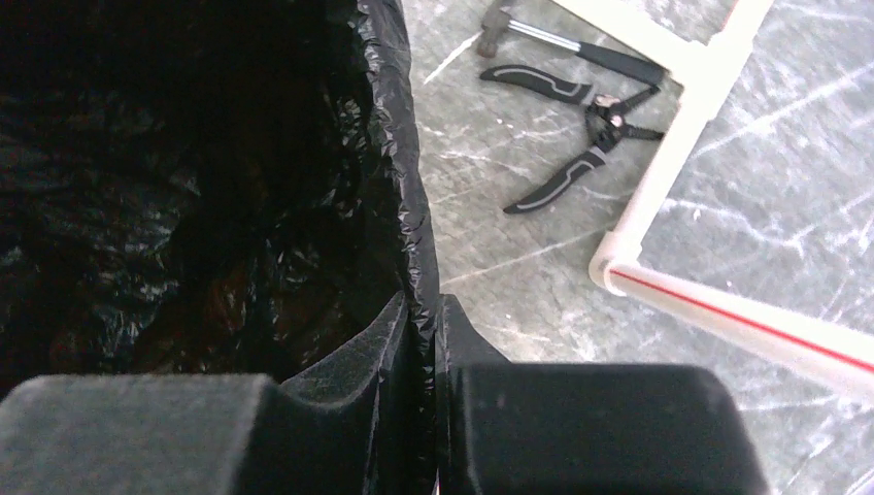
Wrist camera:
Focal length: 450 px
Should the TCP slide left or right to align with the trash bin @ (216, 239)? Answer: left
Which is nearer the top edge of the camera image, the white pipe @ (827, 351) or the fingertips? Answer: the fingertips
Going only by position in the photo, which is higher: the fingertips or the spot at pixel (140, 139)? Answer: the spot at pixel (140, 139)
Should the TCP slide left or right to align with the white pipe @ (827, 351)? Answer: right
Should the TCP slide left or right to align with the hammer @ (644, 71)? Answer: right
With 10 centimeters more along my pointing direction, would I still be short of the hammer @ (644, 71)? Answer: yes
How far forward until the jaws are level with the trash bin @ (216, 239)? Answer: 11.3 centimeters
